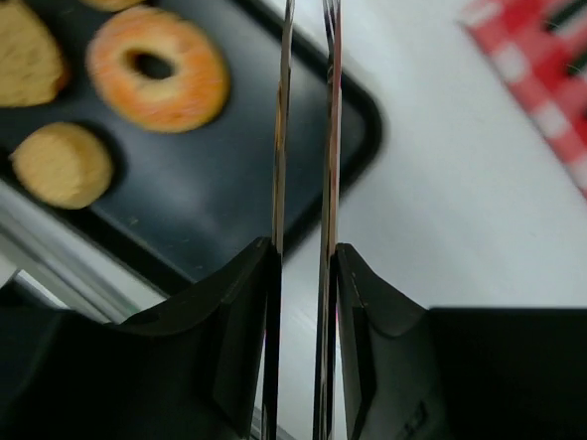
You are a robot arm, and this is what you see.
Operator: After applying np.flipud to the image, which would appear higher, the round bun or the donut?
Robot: The round bun
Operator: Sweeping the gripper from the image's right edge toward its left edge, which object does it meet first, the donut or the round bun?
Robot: The donut
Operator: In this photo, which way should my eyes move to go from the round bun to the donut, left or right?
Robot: Right
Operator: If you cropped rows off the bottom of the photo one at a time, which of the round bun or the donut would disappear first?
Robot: The round bun
